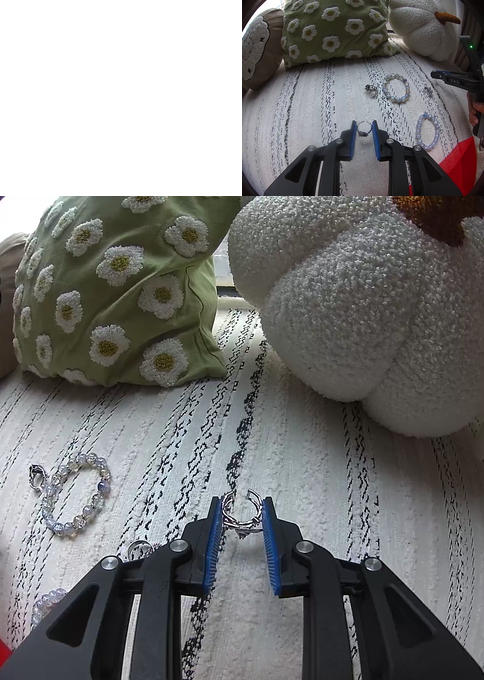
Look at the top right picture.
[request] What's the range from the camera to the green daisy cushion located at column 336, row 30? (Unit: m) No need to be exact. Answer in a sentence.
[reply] It's roughly 0.17 metres from the lens.
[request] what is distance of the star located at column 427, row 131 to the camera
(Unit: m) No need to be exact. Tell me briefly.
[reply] Roughly 0.14 metres from the viewpoint.
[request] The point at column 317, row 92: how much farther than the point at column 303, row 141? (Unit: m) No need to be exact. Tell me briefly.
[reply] Estimated 0.06 metres.
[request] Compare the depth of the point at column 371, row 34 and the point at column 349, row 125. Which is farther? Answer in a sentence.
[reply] That would be the point at column 371, row 34.
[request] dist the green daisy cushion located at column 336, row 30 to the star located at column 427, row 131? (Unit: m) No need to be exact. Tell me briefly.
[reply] Close to 0.30 metres.
